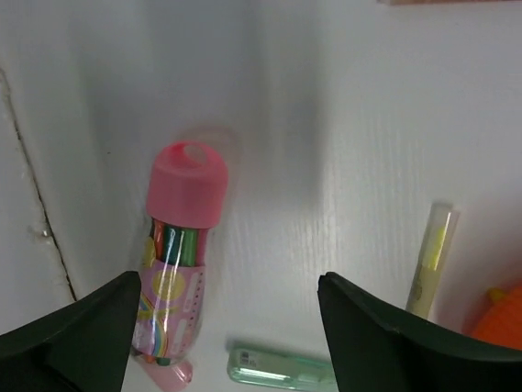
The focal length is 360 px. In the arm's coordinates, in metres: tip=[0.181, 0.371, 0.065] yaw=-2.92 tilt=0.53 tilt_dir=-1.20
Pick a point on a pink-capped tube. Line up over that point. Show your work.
Pink-capped tube: at (175, 248)
Where the gripper would land: (240, 218)
Gap right in the picture: about -0.032 m
Gap up in the picture: about -0.006 m
Picture right, in the arm's axes = (cos(yaw), sin(yaw)) = (cos(-2.92), sin(-2.92)) = (-0.976, -0.220)
Picture up, in the arm's axes = (-sin(yaw), cos(yaw)) = (0.220, -0.976)
Move = gap right * picture right + gap up * picture up = -0.032 * (-0.976, -0.220) + (-0.006) * (0.220, -0.976) = (0.030, 0.013) m
Goal = tip + move = (0.181, 0.371) + (0.030, 0.013) = (0.211, 0.384) m
Distance to move = sqrt(0.030^2 + 0.013^2) = 0.033 m
Lined up to begin with (within 0.02 m)? 0.033 >= 0.02, so no
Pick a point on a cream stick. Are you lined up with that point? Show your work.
Cream stick: at (430, 262)
Where the gripper would land: (240, 218)
Gap right in the picture: about 0.119 m
Gap up in the picture: about -0.027 m
Picture right, in the arm's axes = (cos(yaw), sin(yaw)) = (cos(-2.92), sin(-2.92)) = (-0.976, -0.220)
Picture up, in the arm's axes = (-sin(yaw), cos(yaw)) = (0.220, -0.976)
Move = gap right * picture right + gap up * picture up = 0.119 * (-0.976, -0.220) + (-0.027) * (0.220, -0.976) = (-0.122, 0.000) m
Goal = tip + move = (0.181, 0.371) + (-0.122, 0.000) = (0.059, 0.371) m
Distance to move = sqrt((-0.122)^2 + 0.000^2) = 0.122 m
Lined up (within 0.02 m)? 0.122 >= 0.02, so no
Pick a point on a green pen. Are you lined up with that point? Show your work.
Green pen: at (283, 369)
Where the gripper would land: (240, 218)
Gap right in the picture: about 0.031 m
Gap up in the picture: about -0.107 m
Picture right, in the arm's axes = (cos(yaw), sin(yaw)) = (cos(-2.92), sin(-2.92)) = (-0.976, -0.220)
Picture up, in the arm's axes = (-sin(yaw), cos(yaw)) = (0.220, -0.976)
Move = gap right * picture right + gap up * picture up = 0.031 * (-0.976, -0.220) + (-0.107) * (0.220, -0.976) = (-0.054, 0.098) m
Goal = tip + move = (0.181, 0.371) + (-0.054, 0.098) = (0.127, 0.469) m
Distance to move = sqrt((-0.054)^2 + 0.098^2) = 0.112 m
Lined up (within 0.02 m)? 0.112 >= 0.02, so no
